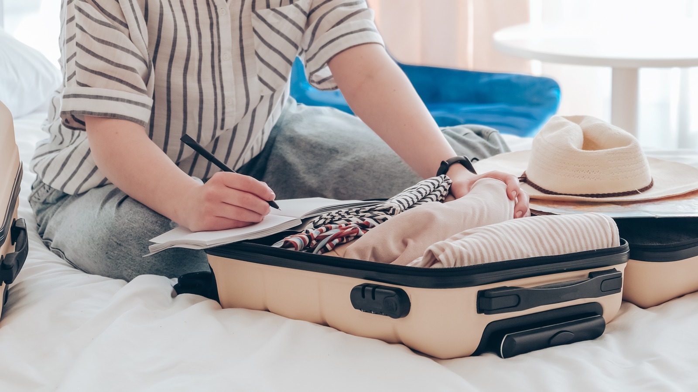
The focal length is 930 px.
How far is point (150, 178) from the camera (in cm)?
114.7
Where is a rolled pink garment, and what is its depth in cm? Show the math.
Position in the image: (523, 240)
Endpoints: (410, 263), (617, 227)
Apparent size = √((617 − 410)² + (263 − 227)²) = 210 px
Physical size ≈ 21.7 cm
Distance = focal length × physical size ÷ apparent size = 930 × 21.7 ÷ 210 = 96.1 cm
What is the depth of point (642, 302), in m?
1.051
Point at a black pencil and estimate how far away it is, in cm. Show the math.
Position in the image: (213, 159)
Endpoints: (182, 136), (280, 209)
Apparent size = √((280 − 182)² + (209 − 136)²) = 122 px
Physical size ≈ 14.7 cm
Distance = focal length × physical size ÷ apparent size = 930 × 14.7 ÷ 122 = 112.1 cm
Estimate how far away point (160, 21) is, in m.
1.270
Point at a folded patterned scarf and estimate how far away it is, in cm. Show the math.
Position in the image: (364, 217)
Endpoints: (275, 246), (450, 182)
Apparent size = √((450 − 275)² + (246 − 182)²) = 186 px
Physical size ≈ 21.0 cm
Distance = focal length × physical size ÷ apparent size = 930 × 21.0 ÷ 186 = 105.0 cm
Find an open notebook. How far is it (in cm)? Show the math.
Position in the image: (254, 231)
Endpoints: (148, 248), (380, 201)
Apparent size = √((380 − 148)² + (248 − 201)²) = 237 px
Physical size ≈ 26.9 cm
Distance = focal length × physical size ÷ apparent size = 930 × 26.9 ÷ 237 = 105.6 cm
